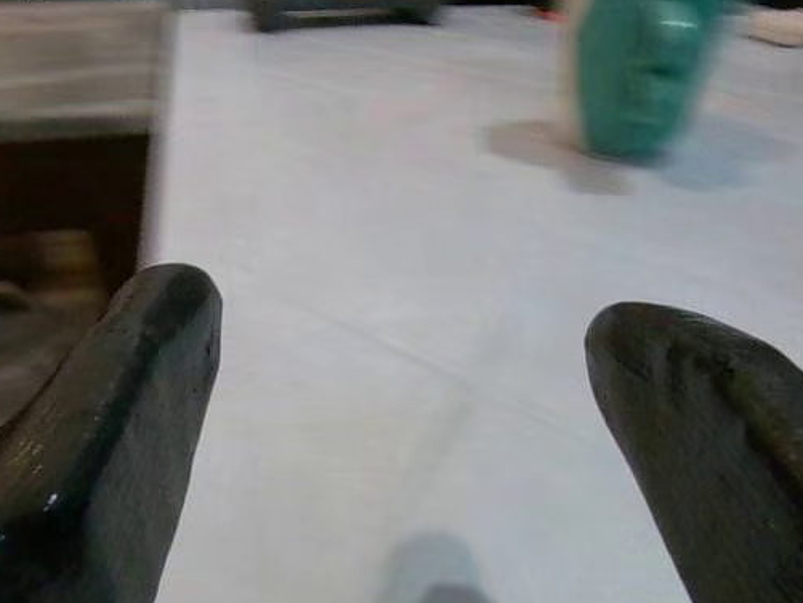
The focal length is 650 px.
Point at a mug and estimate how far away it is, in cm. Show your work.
Location: (645, 48)
Opposite edges: (567, 46), (707, 69)
Apparent size = sqrt((707 - 567)^2 + (69 - 46)^2) = 142 px
Real size ≈ 6.8 cm
Distance from the camera = focal length * real size / apparent size = 650 * 6.8 / 142 = 31.1 cm
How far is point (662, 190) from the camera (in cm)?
32.3
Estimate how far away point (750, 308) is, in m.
0.238
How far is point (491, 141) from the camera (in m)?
0.375
